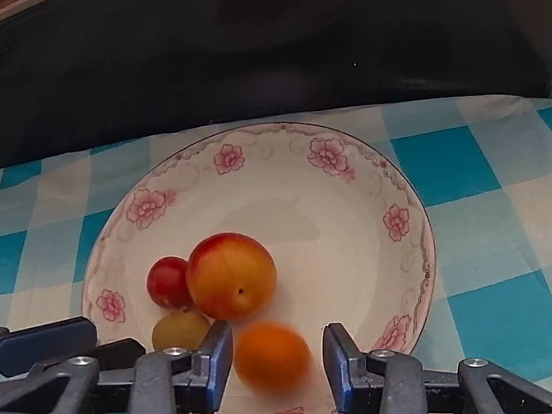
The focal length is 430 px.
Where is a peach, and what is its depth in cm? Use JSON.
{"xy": [232, 278], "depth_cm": 19.5}
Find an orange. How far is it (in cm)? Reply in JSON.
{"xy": [273, 359], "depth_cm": 17.5}
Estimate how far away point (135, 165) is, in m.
0.31
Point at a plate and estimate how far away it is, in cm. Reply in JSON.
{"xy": [340, 221], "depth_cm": 23.2}
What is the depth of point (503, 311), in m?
0.19
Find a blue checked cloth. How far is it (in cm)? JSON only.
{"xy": [545, 291], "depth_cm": 18.7}
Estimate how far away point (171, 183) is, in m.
0.26
